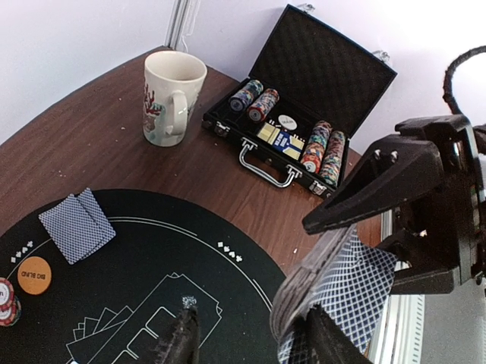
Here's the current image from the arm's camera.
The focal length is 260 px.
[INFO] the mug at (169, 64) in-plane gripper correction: left 13 centimeters, then up 12 centimeters
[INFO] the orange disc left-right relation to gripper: left
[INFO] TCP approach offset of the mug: 34 centimeters
